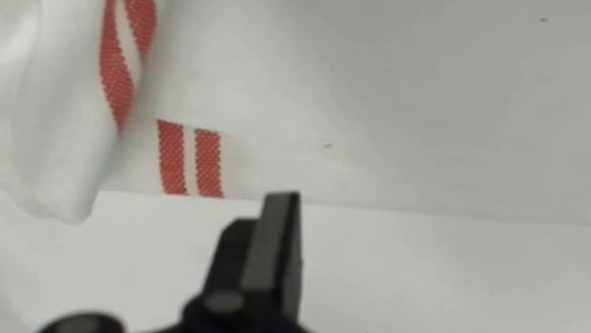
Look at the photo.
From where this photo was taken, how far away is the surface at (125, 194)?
It's about 345 mm away.
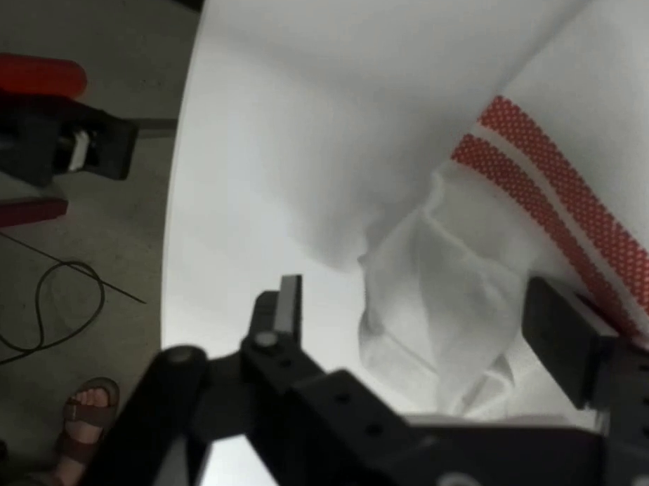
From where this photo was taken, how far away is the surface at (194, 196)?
It's about 195 mm away.
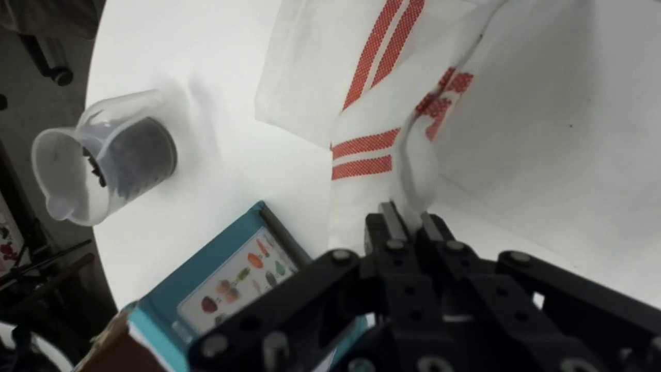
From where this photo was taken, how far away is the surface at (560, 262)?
It's about 276 mm away.
